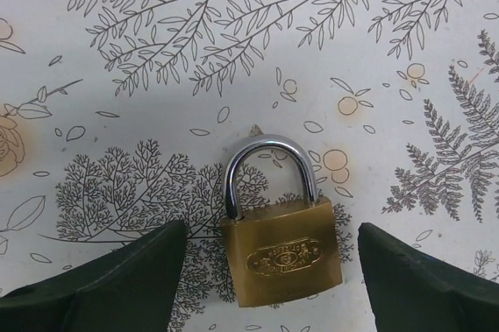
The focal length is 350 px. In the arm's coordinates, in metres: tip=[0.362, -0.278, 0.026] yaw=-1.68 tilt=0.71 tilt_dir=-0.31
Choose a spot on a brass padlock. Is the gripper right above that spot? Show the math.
Brass padlock: at (281, 251)
Spot straight below the gripper: (270, 230)
Error right in the picture ≈ 0.003 m
Error up in the picture ≈ -0.006 m
Picture right, in the arm's axes = (cos(yaw), sin(yaw)) = (cos(-1.68), sin(-1.68)) = (-0.109, -0.994)
Picture up, in the arm's axes = (-sin(yaw), cos(yaw)) = (0.994, -0.109)
Move = error right × picture right + error up × picture up = 0.003 × (-0.109, -0.994) + (-0.006) × (0.994, -0.109) = (-0.006, -0.002) m
Target = tip + move = (0.362, -0.278) + (-0.006, -0.002) = (0.356, -0.280) m
Length of the move = √((-0.006)² + (-0.002)²) = 0.006 m
Lined up (within 0.02 m)? 0.006 < 0.02, so yes
